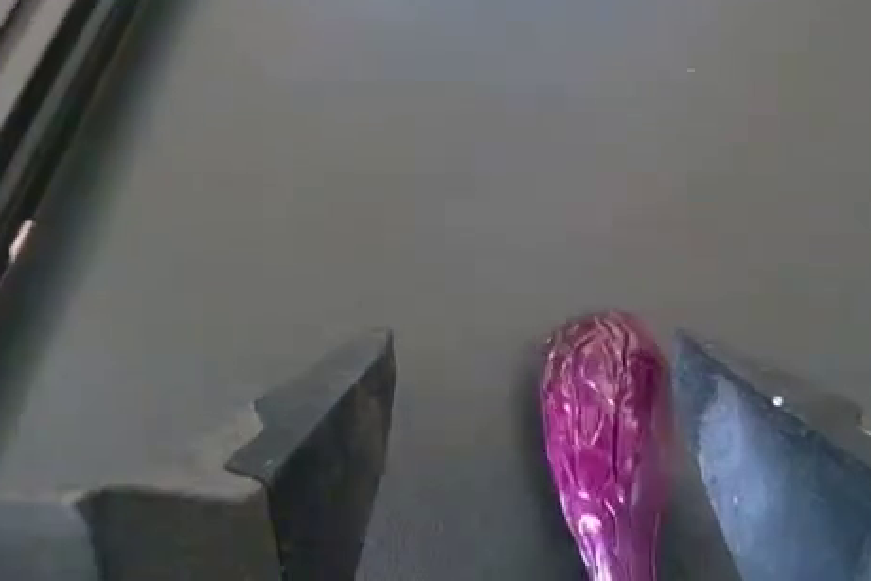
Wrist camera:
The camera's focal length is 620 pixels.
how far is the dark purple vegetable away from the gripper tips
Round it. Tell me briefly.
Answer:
2 cm away.
